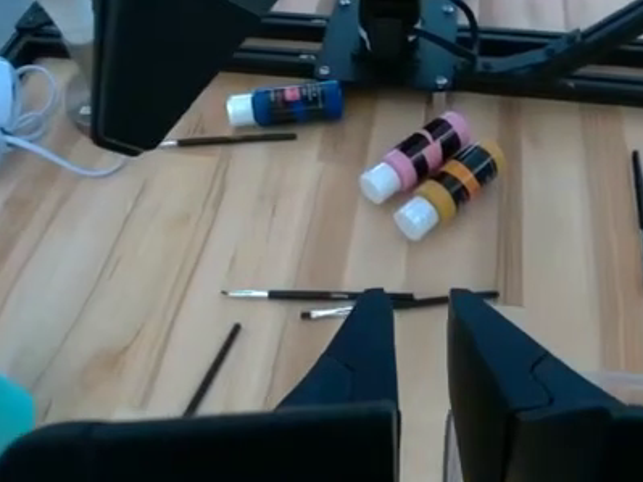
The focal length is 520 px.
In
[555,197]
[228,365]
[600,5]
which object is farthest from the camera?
[600,5]

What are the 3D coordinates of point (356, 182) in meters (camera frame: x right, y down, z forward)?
(0.030, -0.048, 0.434)

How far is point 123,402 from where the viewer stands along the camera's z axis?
1.178ft

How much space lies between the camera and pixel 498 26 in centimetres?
52.0

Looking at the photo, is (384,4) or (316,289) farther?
(384,4)

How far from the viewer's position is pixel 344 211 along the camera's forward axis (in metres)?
0.42

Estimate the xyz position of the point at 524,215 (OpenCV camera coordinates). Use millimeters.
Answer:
(161, -20, 400)

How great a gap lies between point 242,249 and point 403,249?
12.4cm

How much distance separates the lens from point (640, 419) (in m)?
0.04

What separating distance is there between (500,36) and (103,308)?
42.4 centimetres

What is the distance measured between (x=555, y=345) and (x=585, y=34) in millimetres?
258

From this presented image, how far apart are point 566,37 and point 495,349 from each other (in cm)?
42.9

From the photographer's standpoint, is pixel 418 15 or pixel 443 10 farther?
pixel 443 10

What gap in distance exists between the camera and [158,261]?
16.28 inches

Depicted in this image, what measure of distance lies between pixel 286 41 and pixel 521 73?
23.6 centimetres

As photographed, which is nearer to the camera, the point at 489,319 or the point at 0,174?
the point at 489,319

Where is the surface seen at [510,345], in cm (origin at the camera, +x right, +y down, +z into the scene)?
(3.0, 1.6, 8.0)

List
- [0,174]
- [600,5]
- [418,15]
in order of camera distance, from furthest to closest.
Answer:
[600,5] → [0,174] → [418,15]

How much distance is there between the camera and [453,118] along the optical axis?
1.376ft

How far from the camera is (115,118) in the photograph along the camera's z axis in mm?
108

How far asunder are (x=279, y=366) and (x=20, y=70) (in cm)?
40.0

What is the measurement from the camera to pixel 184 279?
0.40 m

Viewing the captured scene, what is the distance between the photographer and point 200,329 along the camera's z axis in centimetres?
38.0
